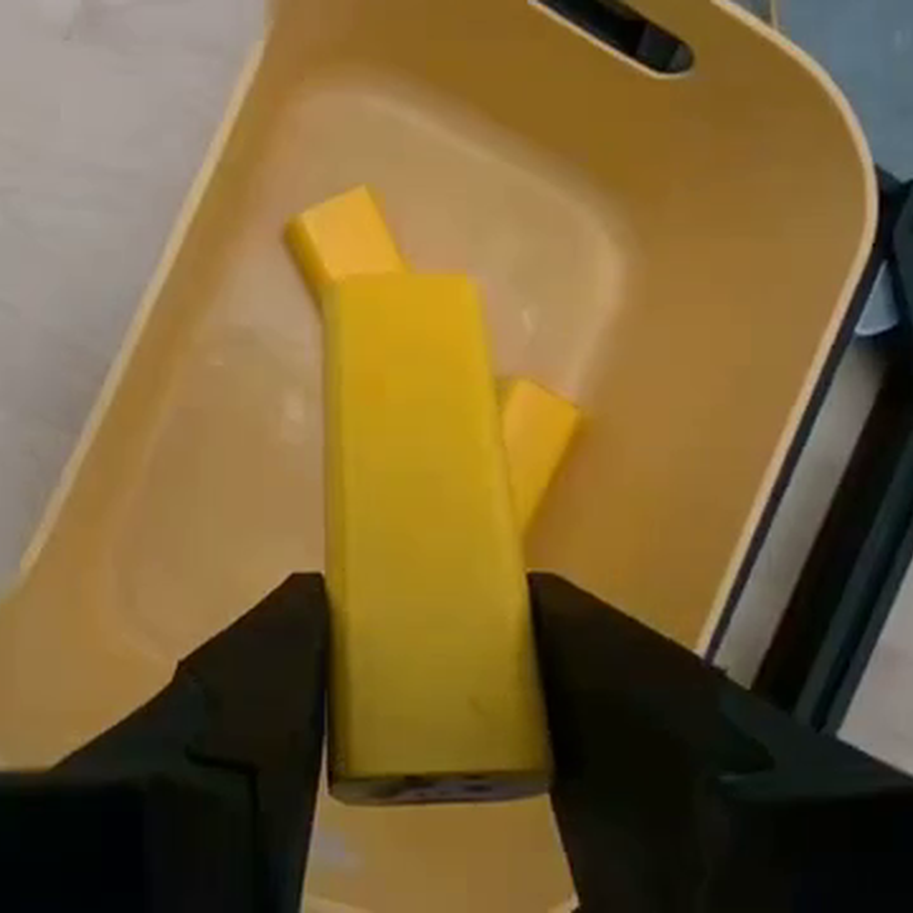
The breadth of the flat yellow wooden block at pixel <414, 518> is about 2.2 centimeters.
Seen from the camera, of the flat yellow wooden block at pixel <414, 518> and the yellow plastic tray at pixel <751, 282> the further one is the yellow plastic tray.
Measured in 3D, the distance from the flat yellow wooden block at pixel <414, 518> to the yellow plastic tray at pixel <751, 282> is 14.6 centimeters.
